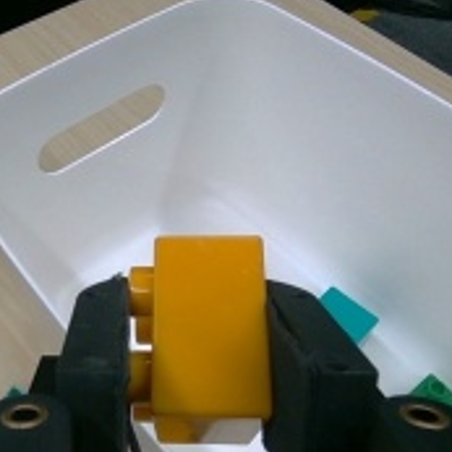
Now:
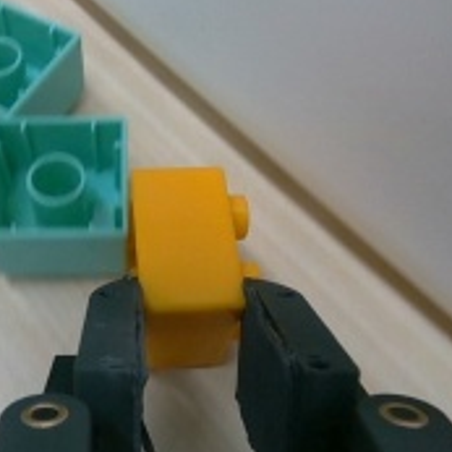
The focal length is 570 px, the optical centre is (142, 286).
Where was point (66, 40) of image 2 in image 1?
hidden
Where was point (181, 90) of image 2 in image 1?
hidden
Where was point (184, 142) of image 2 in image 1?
out of view
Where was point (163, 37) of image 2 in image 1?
hidden
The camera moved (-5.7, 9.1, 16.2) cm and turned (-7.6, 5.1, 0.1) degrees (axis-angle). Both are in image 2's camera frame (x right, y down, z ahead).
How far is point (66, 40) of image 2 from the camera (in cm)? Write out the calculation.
In image 1: hidden, so can't triangulate
Depth ≈ 14.5 cm
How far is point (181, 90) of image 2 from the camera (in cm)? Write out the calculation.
In image 1: hidden, so can't triangulate
Depth ≈ 16.5 cm
